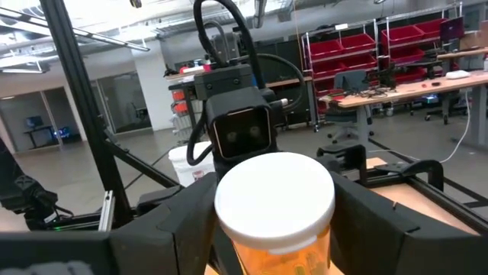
Input: How far is the white cap at (275, 200) from me, looking through this camera (metres)?
Output: 0.087m.
Input: Before the grasp: does the white cap at (275, 200) fit within a 0.02m grip aperture? Return a boolean.
Output: False
